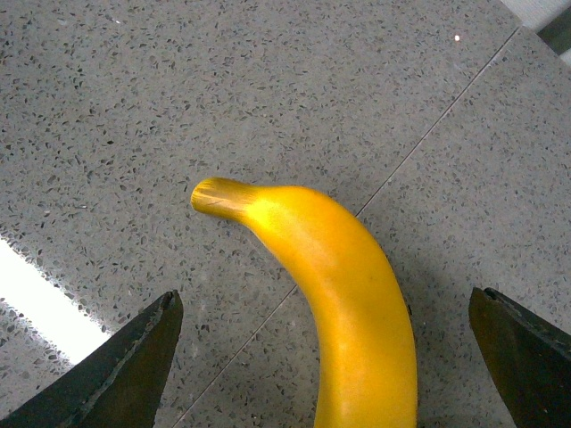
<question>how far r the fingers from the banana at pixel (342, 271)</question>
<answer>Distance is 36 millimeters.</answer>
